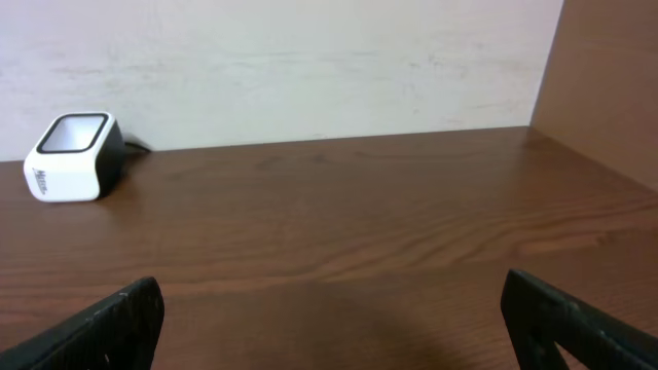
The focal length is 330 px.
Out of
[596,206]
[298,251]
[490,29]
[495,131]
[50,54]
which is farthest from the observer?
[495,131]

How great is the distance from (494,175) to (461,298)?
0.26 meters

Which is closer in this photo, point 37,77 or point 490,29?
point 37,77

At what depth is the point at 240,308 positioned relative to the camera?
0.29m

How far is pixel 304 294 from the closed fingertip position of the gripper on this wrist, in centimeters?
21.9

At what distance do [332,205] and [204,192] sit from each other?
17.7 cm

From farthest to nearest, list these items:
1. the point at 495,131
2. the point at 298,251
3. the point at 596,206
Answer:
the point at 495,131 → the point at 596,206 → the point at 298,251

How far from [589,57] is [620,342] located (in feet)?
2.05

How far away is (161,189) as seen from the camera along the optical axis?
0.46 meters

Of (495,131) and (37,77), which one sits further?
(495,131)

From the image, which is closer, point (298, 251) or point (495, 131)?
point (298, 251)

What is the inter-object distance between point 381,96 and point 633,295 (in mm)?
418

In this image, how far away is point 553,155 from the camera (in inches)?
21.48

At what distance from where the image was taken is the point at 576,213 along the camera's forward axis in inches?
16.00

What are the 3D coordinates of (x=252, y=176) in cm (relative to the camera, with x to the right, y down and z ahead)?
(-10.8, -1.1, 49.1)

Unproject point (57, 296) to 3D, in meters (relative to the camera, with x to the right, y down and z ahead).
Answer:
(-0.245, 0.103, 0.301)

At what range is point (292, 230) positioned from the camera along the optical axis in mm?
381

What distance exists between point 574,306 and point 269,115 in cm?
53.6

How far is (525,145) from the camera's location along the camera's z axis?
1.908 ft

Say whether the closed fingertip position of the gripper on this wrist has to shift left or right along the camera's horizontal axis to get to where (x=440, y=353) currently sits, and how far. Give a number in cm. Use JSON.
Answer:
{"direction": "right", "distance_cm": 8.8}

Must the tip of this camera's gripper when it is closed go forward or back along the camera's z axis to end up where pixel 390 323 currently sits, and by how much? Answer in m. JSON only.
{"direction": "forward", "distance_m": 0.181}

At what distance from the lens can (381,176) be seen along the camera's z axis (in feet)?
1.60

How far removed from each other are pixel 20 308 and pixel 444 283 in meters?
0.38

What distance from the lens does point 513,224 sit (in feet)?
1.27

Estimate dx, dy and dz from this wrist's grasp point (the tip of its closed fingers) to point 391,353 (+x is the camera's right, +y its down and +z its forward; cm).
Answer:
(5.0, 9.4, 15.8)

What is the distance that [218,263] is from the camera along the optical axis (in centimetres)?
33.6

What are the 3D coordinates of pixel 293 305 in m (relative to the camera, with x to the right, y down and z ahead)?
(-0.028, 0.107, 0.291)
